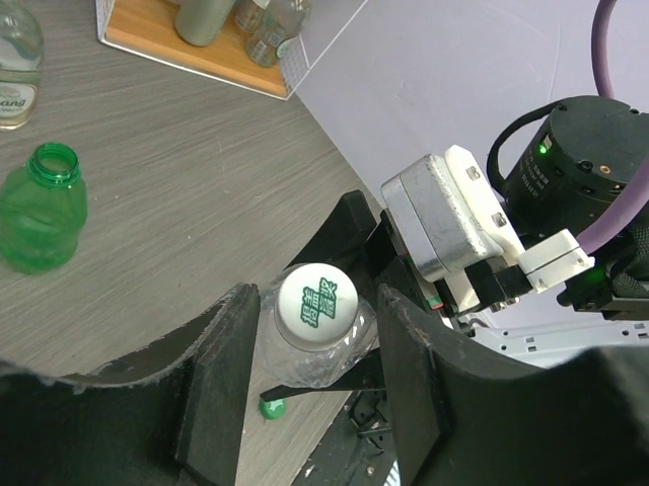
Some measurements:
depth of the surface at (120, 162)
Approximately 468 millimetres
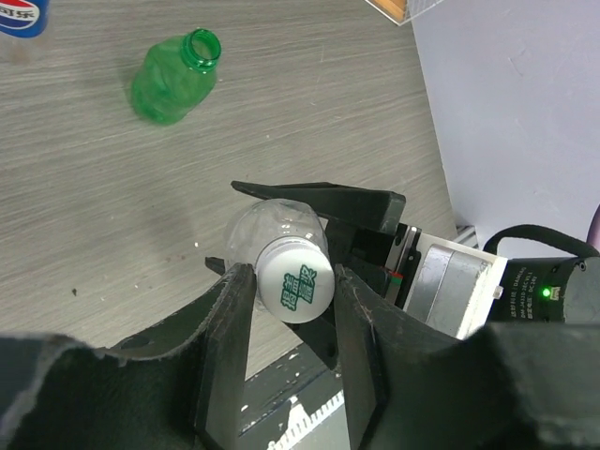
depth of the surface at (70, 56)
Approximately 365 millimetres
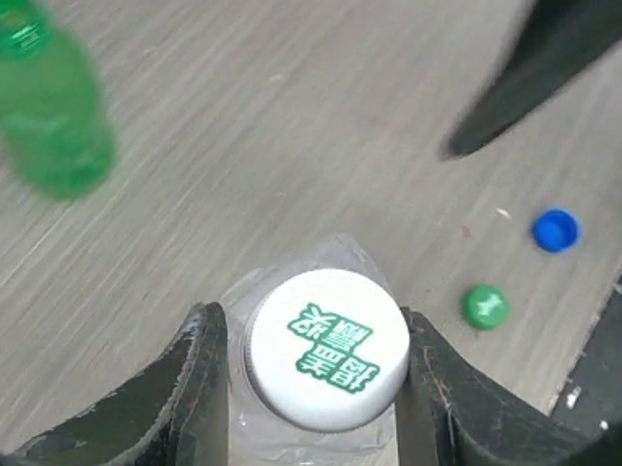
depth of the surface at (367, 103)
Approximately 475 millimetres
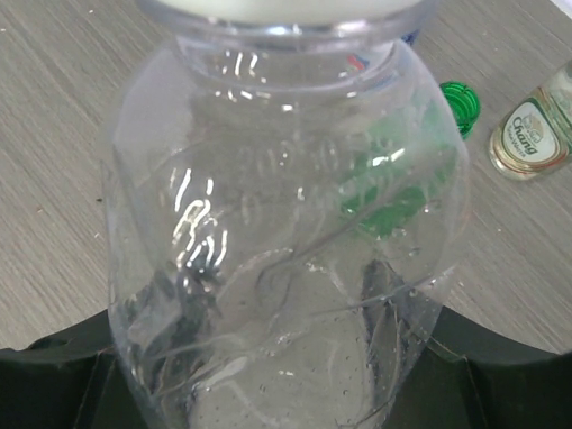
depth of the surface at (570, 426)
Approximately 41 millimetres
